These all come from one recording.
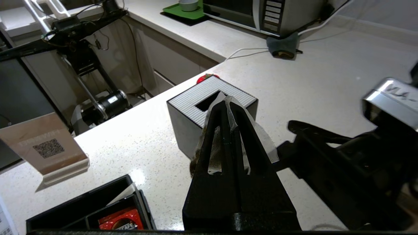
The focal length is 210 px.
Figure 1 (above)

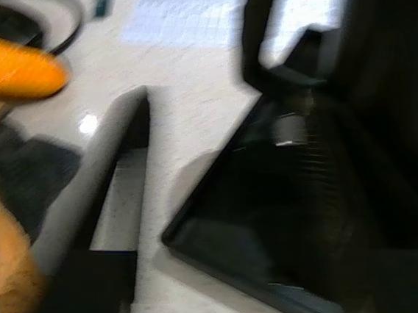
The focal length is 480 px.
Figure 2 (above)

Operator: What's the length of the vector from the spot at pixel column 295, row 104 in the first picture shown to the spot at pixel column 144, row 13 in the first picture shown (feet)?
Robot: 3.5
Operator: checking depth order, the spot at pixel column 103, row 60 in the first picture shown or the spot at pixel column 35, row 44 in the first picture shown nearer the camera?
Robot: spot at pixel column 35, row 44 in the first picture shown
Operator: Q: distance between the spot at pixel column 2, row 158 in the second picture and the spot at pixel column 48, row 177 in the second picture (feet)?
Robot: 0.1
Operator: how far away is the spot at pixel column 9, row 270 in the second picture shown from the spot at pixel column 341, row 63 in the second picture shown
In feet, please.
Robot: 0.7
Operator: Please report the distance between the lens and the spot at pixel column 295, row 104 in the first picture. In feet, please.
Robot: 2.0
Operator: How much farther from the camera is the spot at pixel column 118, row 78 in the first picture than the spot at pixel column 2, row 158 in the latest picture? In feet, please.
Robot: 4.7
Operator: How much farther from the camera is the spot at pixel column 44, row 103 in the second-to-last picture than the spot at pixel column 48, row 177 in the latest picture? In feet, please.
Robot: 4.5
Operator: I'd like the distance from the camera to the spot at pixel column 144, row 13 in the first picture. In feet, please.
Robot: 4.1
